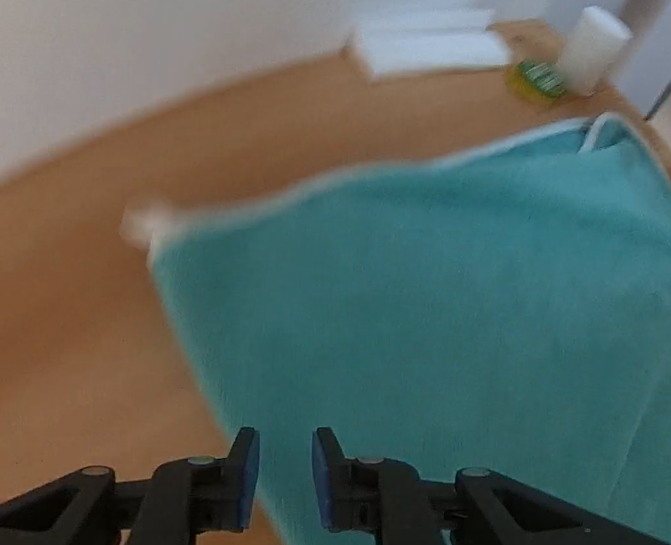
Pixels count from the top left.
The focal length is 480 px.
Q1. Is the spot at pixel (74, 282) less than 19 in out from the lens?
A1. yes

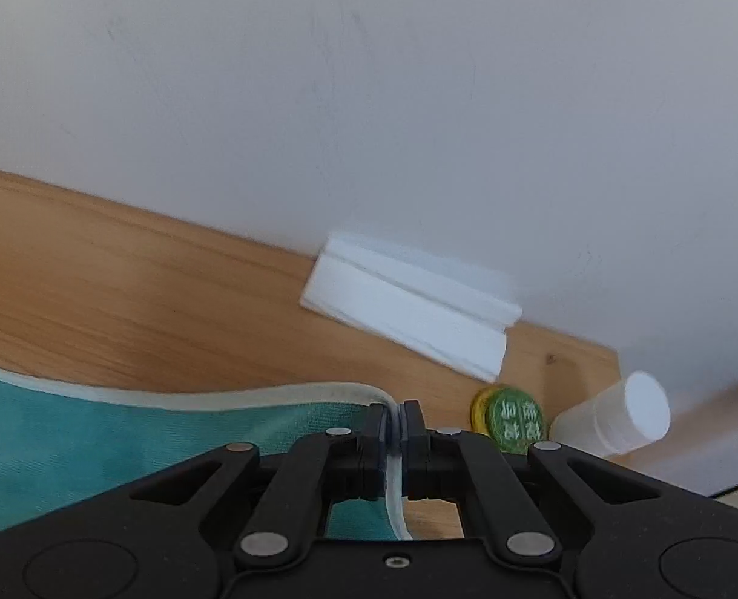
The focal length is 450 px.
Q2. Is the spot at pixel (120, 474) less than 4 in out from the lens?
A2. no

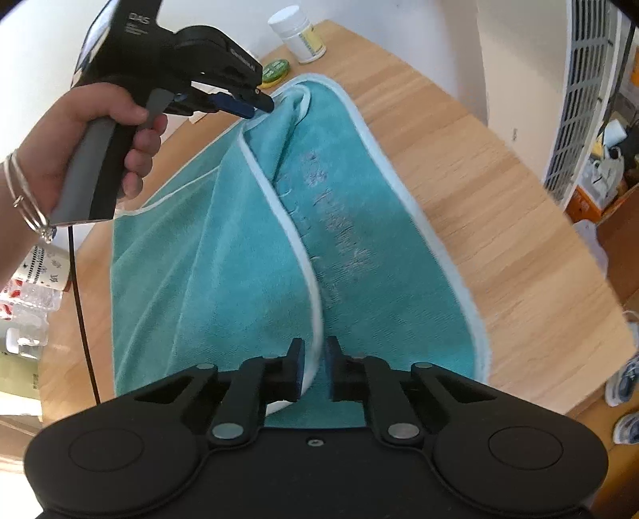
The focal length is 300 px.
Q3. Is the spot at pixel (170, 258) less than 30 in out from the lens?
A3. yes

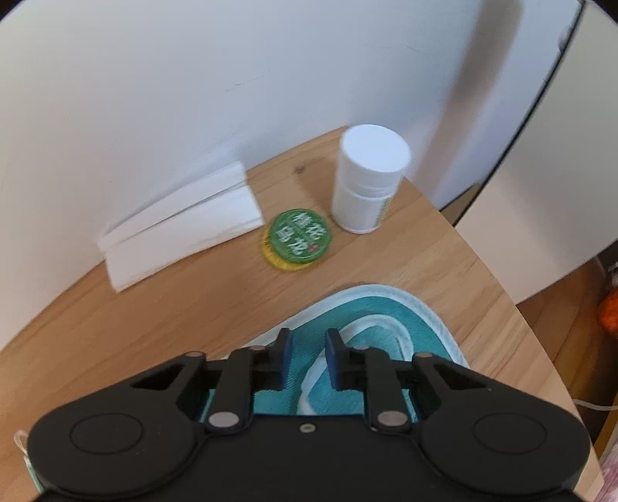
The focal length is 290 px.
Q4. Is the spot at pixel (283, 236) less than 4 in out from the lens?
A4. no

